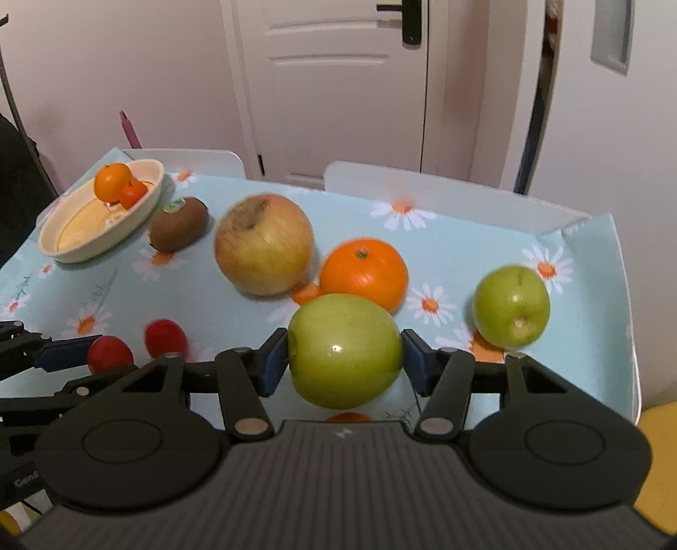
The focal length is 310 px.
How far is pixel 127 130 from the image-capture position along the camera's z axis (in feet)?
1.654

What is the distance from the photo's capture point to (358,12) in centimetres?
83.6

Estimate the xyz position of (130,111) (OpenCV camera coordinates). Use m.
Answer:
(-0.688, -0.481, 0.769)

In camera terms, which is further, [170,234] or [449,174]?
[449,174]

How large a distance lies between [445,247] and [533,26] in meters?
0.232

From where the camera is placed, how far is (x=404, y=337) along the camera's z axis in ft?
0.409

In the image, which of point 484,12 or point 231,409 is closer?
point 231,409

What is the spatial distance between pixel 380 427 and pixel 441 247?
0.218m

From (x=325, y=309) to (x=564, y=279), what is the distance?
0.212 m

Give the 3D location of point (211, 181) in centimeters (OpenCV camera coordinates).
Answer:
(-16.1, -9.6, 35.8)

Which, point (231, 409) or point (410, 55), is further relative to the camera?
point (410, 55)

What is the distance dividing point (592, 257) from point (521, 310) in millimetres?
108

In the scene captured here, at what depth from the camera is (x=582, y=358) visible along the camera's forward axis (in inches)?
6.53

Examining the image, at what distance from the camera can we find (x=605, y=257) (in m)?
0.181

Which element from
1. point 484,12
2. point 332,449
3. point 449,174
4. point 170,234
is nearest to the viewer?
point 332,449

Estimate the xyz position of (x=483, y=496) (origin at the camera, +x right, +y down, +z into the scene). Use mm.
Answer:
(22, 38, 36)

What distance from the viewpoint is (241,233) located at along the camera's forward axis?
0.646 ft

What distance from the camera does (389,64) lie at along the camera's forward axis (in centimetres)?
94.0

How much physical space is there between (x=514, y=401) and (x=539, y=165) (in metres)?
0.310

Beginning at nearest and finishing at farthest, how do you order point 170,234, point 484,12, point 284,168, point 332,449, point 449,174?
point 332,449 → point 170,234 → point 484,12 → point 449,174 → point 284,168

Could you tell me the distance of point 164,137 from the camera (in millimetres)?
952

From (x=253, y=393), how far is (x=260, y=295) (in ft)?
0.542

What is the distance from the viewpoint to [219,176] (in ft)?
1.188
